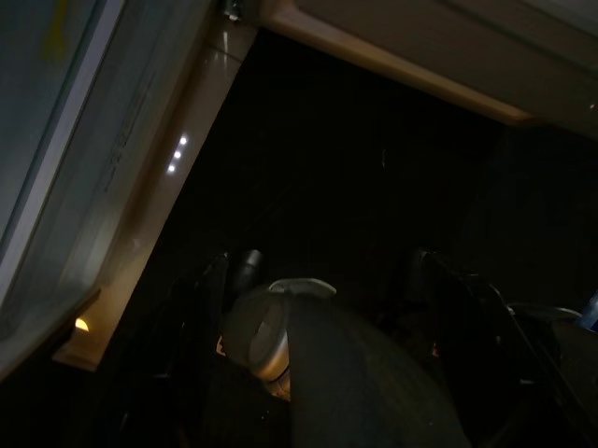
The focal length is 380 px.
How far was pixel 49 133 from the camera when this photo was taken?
329mm

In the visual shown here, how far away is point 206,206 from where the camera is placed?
0.635 m

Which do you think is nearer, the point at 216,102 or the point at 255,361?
the point at 255,361

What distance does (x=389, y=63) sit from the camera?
0.636 metres

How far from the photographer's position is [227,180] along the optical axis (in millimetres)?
640

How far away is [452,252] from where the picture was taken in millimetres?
715

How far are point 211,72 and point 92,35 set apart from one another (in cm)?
31.5

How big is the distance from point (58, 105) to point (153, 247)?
33.4cm

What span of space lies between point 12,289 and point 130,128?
238 millimetres

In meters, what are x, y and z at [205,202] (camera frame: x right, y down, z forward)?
(-0.162, -0.033, 0.634)

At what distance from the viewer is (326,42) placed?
0.623 meters

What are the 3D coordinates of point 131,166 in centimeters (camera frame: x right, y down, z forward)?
(-25.0, -8.1, 55.5)

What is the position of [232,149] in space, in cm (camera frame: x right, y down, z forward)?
(-11.8, -12.1, 63.9)

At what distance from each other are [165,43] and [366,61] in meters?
0.333

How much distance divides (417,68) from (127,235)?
554 mm

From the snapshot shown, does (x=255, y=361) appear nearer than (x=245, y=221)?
Yes

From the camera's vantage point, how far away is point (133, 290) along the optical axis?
631 mm

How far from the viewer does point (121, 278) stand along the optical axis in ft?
2.076

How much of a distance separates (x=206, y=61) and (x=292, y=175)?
23.6 centimetres

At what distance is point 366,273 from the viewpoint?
68.5 cm
